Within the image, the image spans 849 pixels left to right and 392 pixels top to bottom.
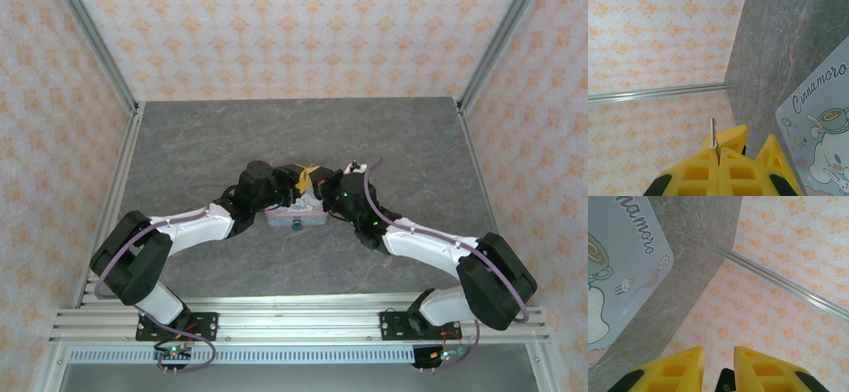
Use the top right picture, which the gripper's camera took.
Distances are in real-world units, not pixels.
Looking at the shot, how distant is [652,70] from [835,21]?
643 mm

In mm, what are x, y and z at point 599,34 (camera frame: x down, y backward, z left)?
(-193, -491, 374)

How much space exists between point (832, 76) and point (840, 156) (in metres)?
0.074

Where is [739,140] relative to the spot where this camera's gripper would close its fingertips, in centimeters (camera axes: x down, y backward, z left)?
(-0.6, -1.2, -1.2)

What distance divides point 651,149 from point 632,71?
34.2 cm

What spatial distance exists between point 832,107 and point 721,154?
12.4cm

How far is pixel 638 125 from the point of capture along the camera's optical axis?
28.64 inches

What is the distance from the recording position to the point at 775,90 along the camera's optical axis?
37.3 cm

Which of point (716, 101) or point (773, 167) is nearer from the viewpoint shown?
point (773, 167)

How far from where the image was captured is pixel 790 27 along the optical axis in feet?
0.971

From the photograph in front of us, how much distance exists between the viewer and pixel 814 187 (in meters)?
0.182

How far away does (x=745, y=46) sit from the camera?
504 millimetres

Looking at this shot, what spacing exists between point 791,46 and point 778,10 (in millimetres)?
87

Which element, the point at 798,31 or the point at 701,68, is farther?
the point at 701,68

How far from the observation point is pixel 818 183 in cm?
17.6

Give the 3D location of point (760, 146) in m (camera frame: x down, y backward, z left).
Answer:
(0.151, -0.487, -0.123)

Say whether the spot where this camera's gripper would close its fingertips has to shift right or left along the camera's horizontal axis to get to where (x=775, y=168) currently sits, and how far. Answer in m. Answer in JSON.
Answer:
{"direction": "right", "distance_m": 0.034}

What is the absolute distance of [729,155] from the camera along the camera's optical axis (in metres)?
0.082

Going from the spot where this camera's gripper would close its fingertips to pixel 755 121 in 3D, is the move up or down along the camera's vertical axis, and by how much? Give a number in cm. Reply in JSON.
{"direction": "down", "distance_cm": 4.1}

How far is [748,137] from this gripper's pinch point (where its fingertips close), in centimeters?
51.3

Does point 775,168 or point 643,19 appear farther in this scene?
point 643,19

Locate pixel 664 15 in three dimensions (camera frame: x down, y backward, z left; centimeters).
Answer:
(-24.5, -48.0, 17.0)

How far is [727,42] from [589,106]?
697 mm

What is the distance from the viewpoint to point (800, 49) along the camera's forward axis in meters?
0.279

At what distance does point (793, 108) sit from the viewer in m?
0.201

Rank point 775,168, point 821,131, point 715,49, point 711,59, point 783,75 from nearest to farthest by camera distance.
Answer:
1. point 775,168
2. point 821,131
3. point 783,75
4. point 715,49
5. point 711,59

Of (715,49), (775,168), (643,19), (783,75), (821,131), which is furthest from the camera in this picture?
(715,49)
